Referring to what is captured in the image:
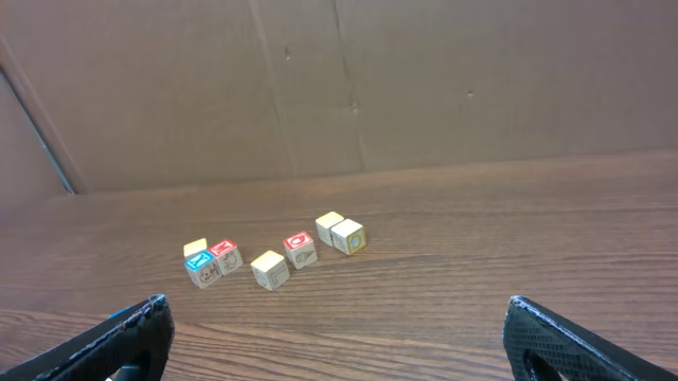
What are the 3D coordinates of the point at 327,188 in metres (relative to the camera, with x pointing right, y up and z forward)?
(-0.014, 0.000, 0.621)

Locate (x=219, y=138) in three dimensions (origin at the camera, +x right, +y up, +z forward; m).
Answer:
(-0.242, 0.106, 0.716)

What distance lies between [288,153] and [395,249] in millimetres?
344

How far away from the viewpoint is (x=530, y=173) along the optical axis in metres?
0.52

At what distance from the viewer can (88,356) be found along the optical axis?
6.4 centimetres

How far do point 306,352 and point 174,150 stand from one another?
614 millimetres

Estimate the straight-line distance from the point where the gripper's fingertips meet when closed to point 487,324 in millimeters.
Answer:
257

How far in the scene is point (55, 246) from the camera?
63.8 centimetres

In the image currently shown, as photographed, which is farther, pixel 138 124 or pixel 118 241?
pixel 138 124

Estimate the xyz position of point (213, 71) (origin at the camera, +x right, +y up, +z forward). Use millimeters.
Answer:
(-232, 223, 649)

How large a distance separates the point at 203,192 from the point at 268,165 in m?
0.15

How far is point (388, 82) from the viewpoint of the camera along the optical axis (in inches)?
22.40

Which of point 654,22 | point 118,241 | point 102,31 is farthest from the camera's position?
point 102,31

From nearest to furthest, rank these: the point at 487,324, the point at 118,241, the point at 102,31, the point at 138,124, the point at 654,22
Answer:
the point at 487,324
the point at 654,22
the point at 118,241
the point at 102,31
the point at 138,124

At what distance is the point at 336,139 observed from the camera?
0.64 m

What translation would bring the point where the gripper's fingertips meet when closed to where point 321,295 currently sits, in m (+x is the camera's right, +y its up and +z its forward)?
(-0.015, -0.082, 0.279)

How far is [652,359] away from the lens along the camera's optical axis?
9.64 inches

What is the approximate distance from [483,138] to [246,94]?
1.424ft

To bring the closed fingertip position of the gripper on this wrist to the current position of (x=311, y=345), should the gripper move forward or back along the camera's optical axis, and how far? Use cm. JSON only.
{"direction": "forward", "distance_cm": 22.2}

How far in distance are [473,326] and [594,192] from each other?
0.929 feet

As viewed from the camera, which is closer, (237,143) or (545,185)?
(545,185)

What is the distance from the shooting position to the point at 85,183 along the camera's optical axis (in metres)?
0.92

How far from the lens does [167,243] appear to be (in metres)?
0.56

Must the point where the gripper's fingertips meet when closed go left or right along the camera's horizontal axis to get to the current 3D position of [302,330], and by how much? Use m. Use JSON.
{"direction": "left", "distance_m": 0.033}

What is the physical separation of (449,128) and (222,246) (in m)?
0.40

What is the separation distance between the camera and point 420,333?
30.4cm

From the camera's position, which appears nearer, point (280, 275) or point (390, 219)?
point (280, 275)
